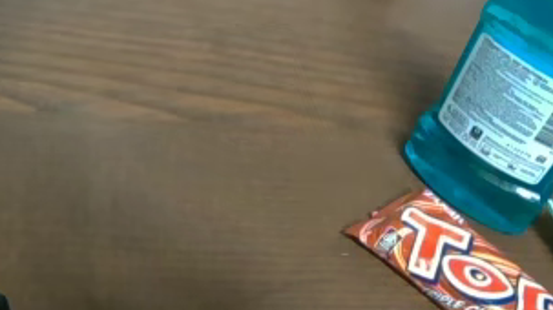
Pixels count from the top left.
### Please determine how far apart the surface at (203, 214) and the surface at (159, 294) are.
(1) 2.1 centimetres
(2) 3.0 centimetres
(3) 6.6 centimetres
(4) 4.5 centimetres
4

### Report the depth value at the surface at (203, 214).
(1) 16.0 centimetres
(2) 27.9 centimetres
2

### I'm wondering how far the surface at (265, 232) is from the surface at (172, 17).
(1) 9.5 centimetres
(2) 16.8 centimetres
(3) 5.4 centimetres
2

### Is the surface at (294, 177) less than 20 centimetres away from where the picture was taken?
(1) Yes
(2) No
2

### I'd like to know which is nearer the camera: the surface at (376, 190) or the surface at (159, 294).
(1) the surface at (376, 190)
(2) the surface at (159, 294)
2

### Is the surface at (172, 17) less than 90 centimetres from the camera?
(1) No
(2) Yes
2

